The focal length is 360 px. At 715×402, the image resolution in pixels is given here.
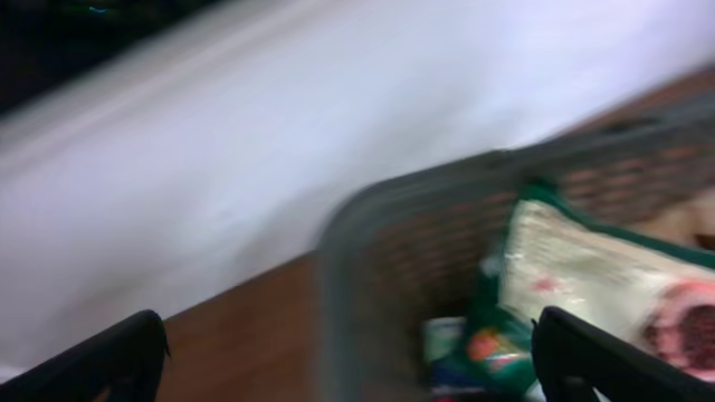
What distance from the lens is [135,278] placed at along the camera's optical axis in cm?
55.4

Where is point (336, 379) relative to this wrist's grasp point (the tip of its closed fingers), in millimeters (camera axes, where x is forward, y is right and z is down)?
(152, -14, 88)

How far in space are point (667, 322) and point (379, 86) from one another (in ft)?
1.149

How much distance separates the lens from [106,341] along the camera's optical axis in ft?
0.240

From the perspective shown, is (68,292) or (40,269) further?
(68,292)

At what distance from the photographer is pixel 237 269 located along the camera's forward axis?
24.23 inches

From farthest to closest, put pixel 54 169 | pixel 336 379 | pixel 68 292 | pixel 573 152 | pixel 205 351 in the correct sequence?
pixel 205 351, pixel 68 292, pixel 54 169, pixel 573 152, pixel 336 379

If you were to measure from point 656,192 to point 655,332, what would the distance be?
0.457 feet

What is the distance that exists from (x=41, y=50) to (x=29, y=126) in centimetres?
7.9

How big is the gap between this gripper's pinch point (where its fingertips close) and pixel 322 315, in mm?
187

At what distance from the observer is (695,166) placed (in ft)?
1.005

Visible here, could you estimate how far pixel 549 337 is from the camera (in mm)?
89

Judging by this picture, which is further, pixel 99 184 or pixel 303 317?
pixel 303 317

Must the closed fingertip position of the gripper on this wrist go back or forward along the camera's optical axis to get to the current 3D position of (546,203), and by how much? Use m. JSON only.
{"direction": "forward", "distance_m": 0.206}

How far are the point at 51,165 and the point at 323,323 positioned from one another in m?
0.349

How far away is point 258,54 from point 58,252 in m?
0.379

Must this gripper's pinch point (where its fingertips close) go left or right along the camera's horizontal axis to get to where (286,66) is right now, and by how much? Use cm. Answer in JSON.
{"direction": "left", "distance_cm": 7.5}

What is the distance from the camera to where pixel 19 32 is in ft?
1.108

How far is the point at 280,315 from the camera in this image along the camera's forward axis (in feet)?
1.944

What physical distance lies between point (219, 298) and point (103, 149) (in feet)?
1.146

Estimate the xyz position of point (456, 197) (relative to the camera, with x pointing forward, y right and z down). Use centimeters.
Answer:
(31.8, 8.6, -0.4)

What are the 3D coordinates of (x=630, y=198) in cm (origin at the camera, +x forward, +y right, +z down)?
(33.3, 25.2, -0.3)

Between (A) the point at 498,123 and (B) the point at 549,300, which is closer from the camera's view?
(B) the point at 549,300

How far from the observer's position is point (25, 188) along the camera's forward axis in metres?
0.392

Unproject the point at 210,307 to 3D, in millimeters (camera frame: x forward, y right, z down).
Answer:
(645, -264, 189)

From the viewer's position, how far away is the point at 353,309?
0.304 meters

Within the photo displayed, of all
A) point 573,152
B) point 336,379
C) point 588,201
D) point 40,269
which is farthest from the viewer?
point 40,269
